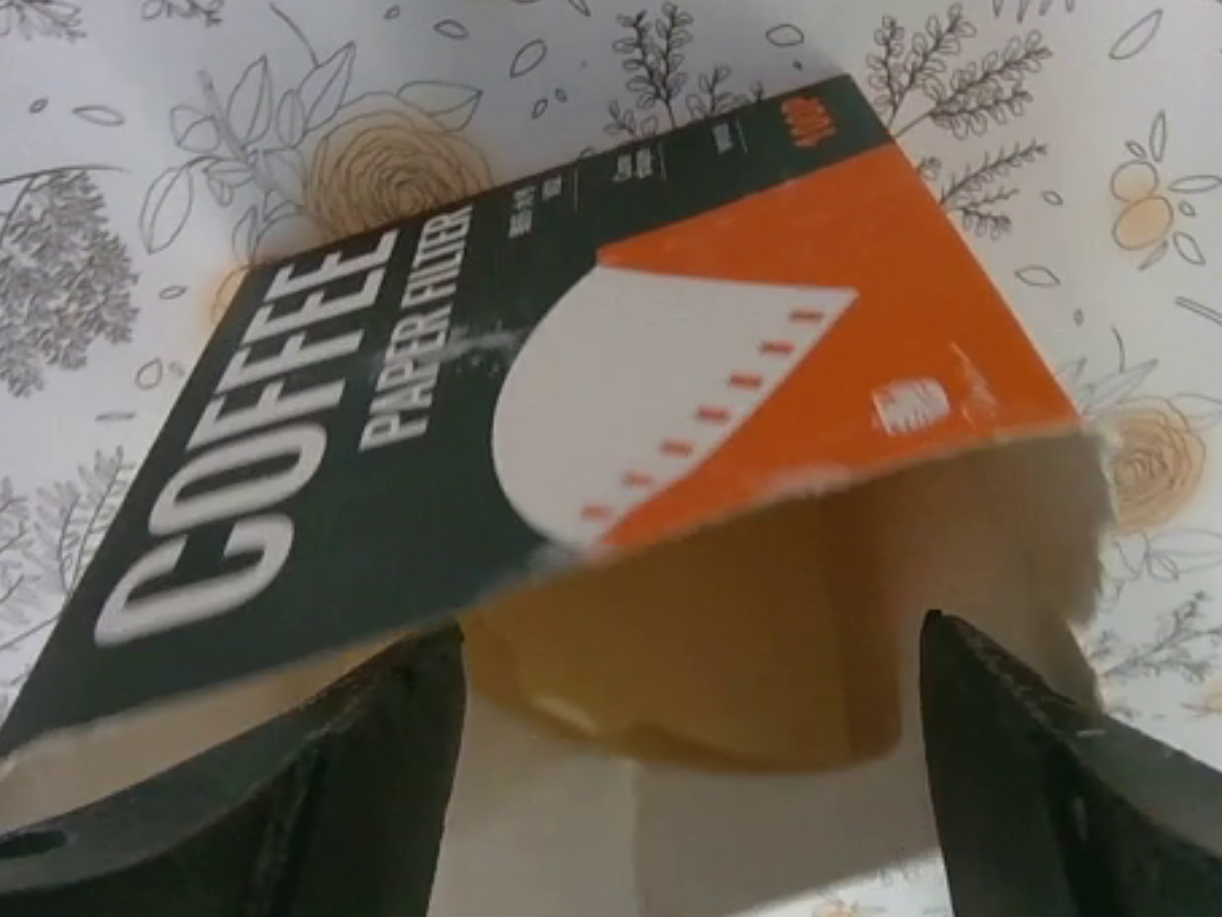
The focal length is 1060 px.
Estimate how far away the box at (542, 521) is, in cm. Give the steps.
Real size ≈ 12.5 cm
Edge pixels: (20, 696), (1036, 357)
Size in pixels = √((1036 − 20)² + (696 − 357)²) = 1071 px
Distance = focal length × real size ÷ size in pixels = 1060 × 12.5 ÷ 1071 = 12.4 cm
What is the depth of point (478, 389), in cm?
15.0
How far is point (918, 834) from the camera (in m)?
0.143
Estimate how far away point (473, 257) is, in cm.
18.9
